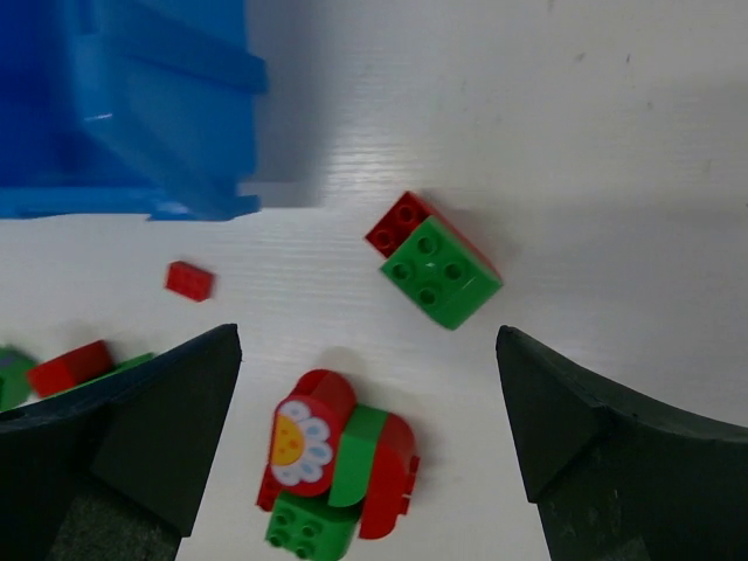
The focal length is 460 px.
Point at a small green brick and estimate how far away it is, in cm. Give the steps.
Position in the image: (357, 449)
Edge pixels: (342, 506), (369, 407)
Size in pixels = sqrt((369 - 342)^2 + (506 - 407)^2) = 103 px
Real size: about 5.4 cm
Depth = focal length * real size / size in pixels = 460 * 5.4 / 103 = 24.1 cm
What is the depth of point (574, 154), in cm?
21.0
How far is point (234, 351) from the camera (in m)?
0.145
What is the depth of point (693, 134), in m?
0.198
